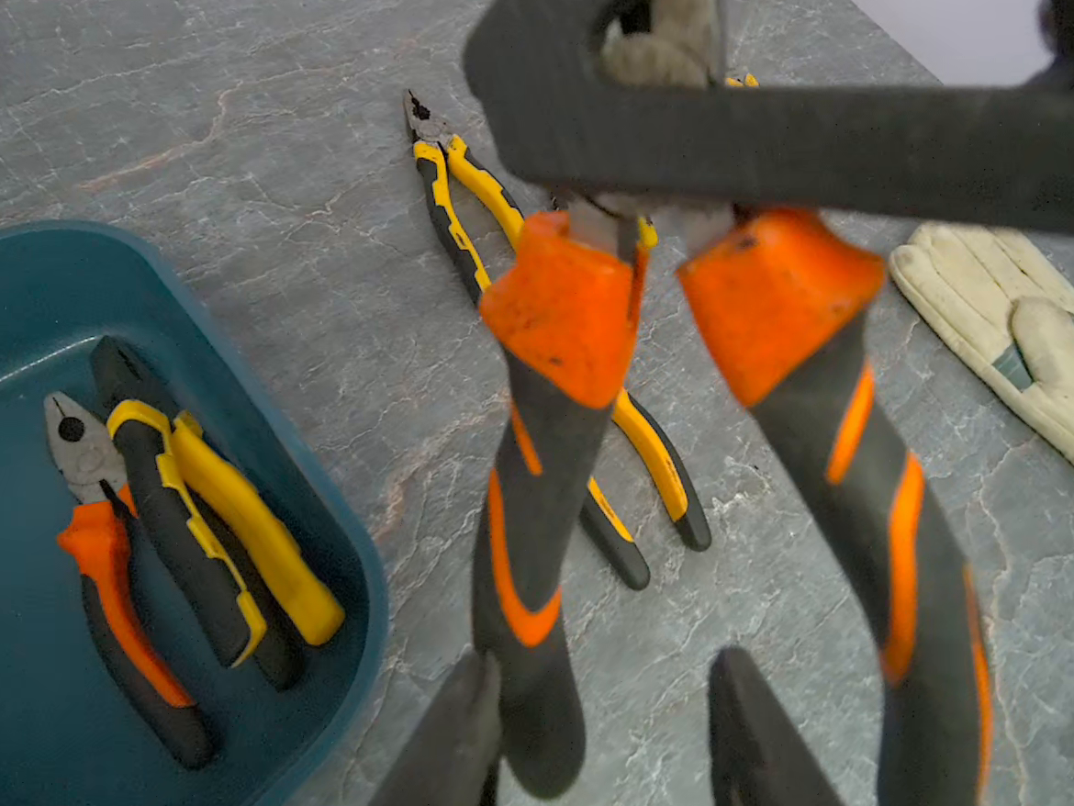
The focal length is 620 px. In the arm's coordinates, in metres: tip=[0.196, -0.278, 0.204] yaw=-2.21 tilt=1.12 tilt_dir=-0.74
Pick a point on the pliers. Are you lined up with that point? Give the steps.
Pliers: pixel (440, 149)
Where the gripper would land, going straight down: (585, 691)
Error right in the picture ≈ -0.066 m
Error up in the picture ≈ 0.317 m
Picture right, in the arm's axes = (cos(yaw), sin(yaw)) = (cos(-2.21), sin(-2.21)) = (-0.597, -0.803)
Picture up, in the arm's axes = (-sin(yaw), cos(yaw)) = (0.803, -0.597)
Move = error right * picture right + error up * picture up = -0.066 * (-0.597, -0.803) + 0.317 * (0.803, -0.597) = (0.294, -0.136) m
New position = tip + move = (0.196, -0.278) + (0.294, -0.136) = (0.490, -0.414) m
Distance to move = sqrt(0.294^2 + (-0.136)^2) = 0.324 m
Lined up (within 0.02 m)? 0.324 >= 0.02, so no
